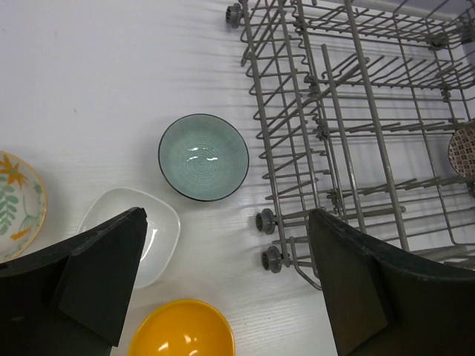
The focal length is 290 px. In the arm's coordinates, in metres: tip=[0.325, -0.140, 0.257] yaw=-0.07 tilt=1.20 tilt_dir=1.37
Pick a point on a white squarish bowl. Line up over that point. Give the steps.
White squarish bowl: pixel (159, 226)
Spot straight below the gripper: (176, 247)
Gap right in the image ≈ -0.024 m
Gap up in the image ≈ 0.024 m
Image right, in the arm's axes = (cos(yaw), sin(yaw)) = (cos(-0.07), sin(-0.07)) = (0.998, -0.070)
Image up, in the arm's axes = (-sin(yaw), cos(yaw)) = (0.070, 0.998)
Move = gap right * image right + gap up * image up = -0.024 * (0.998, -0.070) + 0.024 * (0.070, 0.998) = (-0.022, 0.026) m
New position = tip + move = (0.325, -0.140) + (-0.022, 0.026) = (0.303, -0.114) m
Length of the move = sqrt((-0.022)^2 + 0.026^2) = 0.034 m
Lined up before moving (within 0.02 m)? 0.034 >= 0.02, so no
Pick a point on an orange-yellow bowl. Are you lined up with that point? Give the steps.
Orange-yellow bowl: pixel (182, 337)
Spot straight below the gripper: (176, 247)
Gap right in the image ≈ 0.011 m
Gap up in the image ≈ -0.102 m
Image right, in the arm's axes = (cos(yaw), sin(yaw)) = (cos(-0.07), sin(-0.07)) = (0.998, -0.070)
Image up, in the arm's axes = (-sin(yaw), cos(yaw)) = (0.070, 0.998)
Move = gap right * image right + gap up * image up = 0.011 * (0.998, -0.070) + (-0.102) * (0.070, 0.998) = (0.004, -0.103) m
New position = tip + move = (0.325, -0.140) + (0.004, -0.103) = (0.329, -0.243) m
Length of the move = sqrt(0.004^2 + (-0.103)^2) = 0.103 m
Lined up (within 0.02 m)? 0.103 >= 0.02, so no
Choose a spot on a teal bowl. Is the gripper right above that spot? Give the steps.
Teal bowl: pixel (202, 156)
Spot straight below the gripper: (176, 247)
Gap right in the image ≈ 0.026 m
Gap up in the image ≈ 0.116 m
Image right, in the arm's axes = (cos(yaw), sin(yaw)) = (cos(-0.07), sin(-0.07)) = (0.998, -0.070)
Image up, in the arm's axes = (-sin(yaw), cos(yaw)) = (0.070, 0.998)
Move = gap right * image right + gap up * image up = 0.026 * (0.998, -0.070) + 0.116 * (0.070, 0.998) = (0.034, 0.114) m
New position = tip + move = (0.325, -0.140) + (0.034, 0.114) = (0.359, -0.026) m
Length of the move = sqrt(0.034^2 + 0.114^2) = 0.119 m
Lined up (within 0.02 m)? 0.119 >= 0.02, so no
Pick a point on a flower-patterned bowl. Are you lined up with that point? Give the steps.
Flower-patterned bowl: pixel (18, 204)
Spot straight below the gripper: (176, 247)
Gap right in the image ≈ -0.181 m
Gap up in the image ≈ 0.045 m
Image right, in the arm's axes = (cos(yaw), sin(yaw)) = (cos(-0.07), sin(-0.07)) = (0.998, -0.070)
Image up, in the arm's axes = (-sin(yaw), cos(yaw)) = (0.070, 0.998)
Move = gap right * image right + gap up * image up = -0.181 * (0.998, -0.070) + 0.045 * (0.070, 0.998) = (-0.177, 0.058) m
New position = tip + move = (0.325, -0.140) + (-0.177, 0.058) = (0.148, -0.082) m
Length of the move = sqrt((-0.177)^2 + 0.058^2) = 0.186 m
Lined up (within 0.02 m)? 0.186 >= 0.02, so no
